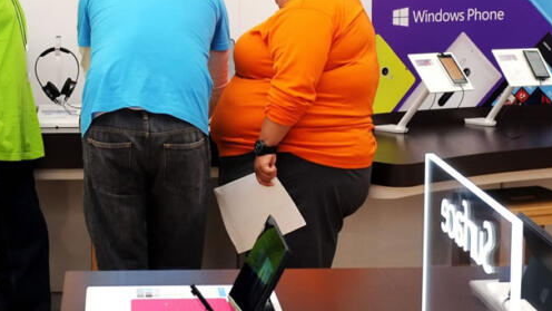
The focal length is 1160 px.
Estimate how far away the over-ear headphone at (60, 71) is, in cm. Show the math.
Edge pixels: (57, 43), (57, 105)
True size across the line of sight ≈ 23.4 cm
Size in pixels = 105 - 43 = 62 px
Distance = focal length * true size / size in pixels = 1160 * 23.4 / 62 = 437.8 cm
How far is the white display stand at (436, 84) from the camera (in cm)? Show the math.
Edge pixels: (375, 129), (464, 69)
True size across the line of sight ≈ 38.7 cm
Size in pixels = sqrt((464 - 375)^2 + (129 - 69)^2) = 107 px
Distance = focal length * true size / size in pixels = 1160 * 38.7 / 107 = 419.6 cm
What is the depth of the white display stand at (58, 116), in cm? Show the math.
Edge pixels: (38, 117), (79, 117)
True size across the line of sight ≈ 14.6 cm
Size in pixels = 79 - 38 = 41 px
Distance = focal length * true size / size in pixels = 1160 * 14.6 / 41 = 413.1 cm
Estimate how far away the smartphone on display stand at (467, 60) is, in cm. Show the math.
Edge pixels: (473, 40), (423, 109)
True size across the line of sight ≈ 33.0 cm
Size in pixels = sqrt((473 - 423)^2 + (109 - 40)^2) = 85 px
Distance = focal length * true size / size in pixels = 1160 * 33.0 / 85 = 450.4 cm
